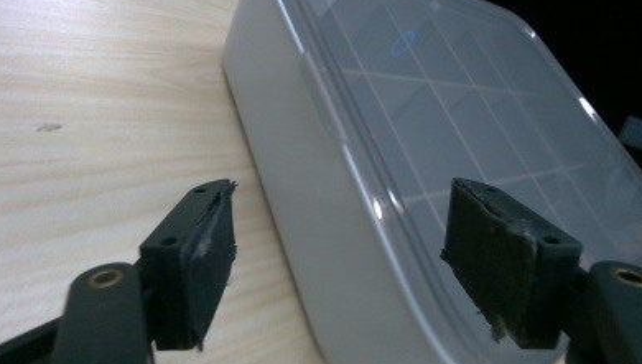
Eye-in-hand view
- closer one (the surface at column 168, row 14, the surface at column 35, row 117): the surface at column 35, row 117
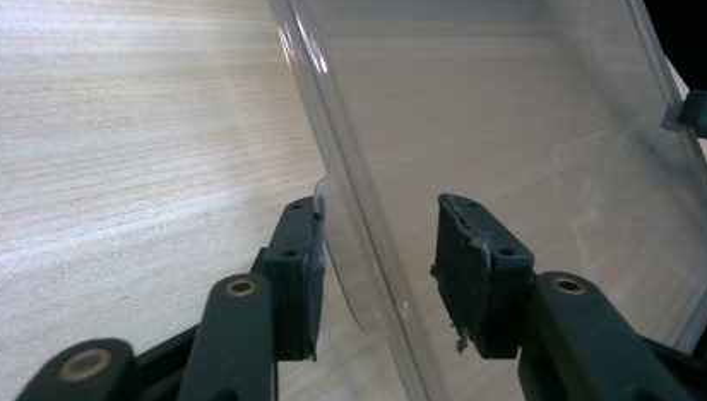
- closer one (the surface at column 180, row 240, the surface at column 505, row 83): the surface at column 180, row 240
